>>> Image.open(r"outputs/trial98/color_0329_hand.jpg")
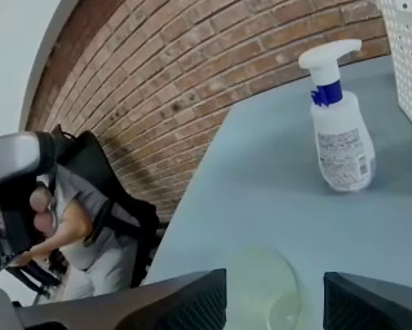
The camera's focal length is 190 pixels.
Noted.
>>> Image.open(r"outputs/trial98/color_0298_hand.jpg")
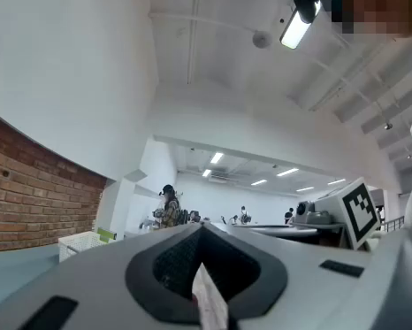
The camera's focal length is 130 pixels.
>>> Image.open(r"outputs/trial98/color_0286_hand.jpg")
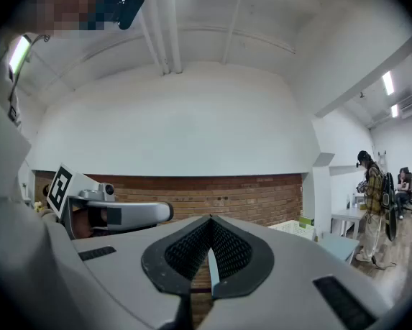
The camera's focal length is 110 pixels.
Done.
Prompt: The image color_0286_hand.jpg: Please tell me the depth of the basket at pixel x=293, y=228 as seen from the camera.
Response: About 0.734 m.

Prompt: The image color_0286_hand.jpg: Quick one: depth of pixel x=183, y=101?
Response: About 1.112 m.

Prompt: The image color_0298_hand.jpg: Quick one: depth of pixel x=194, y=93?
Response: About 1.977 m.

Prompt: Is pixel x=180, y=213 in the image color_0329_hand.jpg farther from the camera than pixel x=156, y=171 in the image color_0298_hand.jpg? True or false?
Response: False.

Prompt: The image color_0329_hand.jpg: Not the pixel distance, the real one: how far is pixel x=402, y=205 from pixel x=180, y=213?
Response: About 0.380 m.

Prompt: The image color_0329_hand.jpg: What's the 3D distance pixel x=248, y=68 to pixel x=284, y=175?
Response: About 0.477 m.

